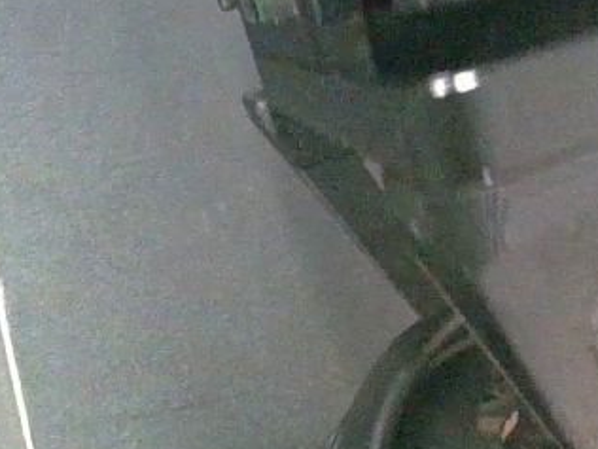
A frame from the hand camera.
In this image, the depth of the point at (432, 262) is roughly 0.07 m.
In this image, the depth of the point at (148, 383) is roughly 0.20 m.
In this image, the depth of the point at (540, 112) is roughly 0.06 m.
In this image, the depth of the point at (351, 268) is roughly 0.23 m.
